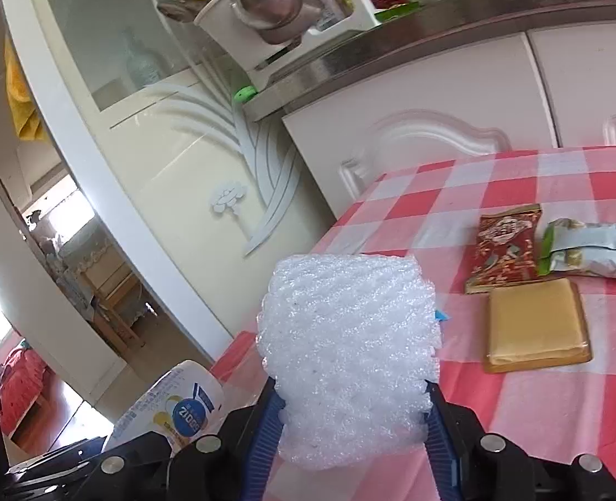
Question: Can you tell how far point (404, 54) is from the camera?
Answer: Approx. 34.9 cm

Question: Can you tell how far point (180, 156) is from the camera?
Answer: Approx. 52.4 cm

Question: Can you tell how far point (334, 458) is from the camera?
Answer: Approx. 9.6 cm

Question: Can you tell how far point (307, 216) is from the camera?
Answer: Approx. 69.1 cm

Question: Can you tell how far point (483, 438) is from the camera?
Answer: Approx. 6.6 cm

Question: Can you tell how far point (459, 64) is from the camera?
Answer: Approx. 32.3 cm

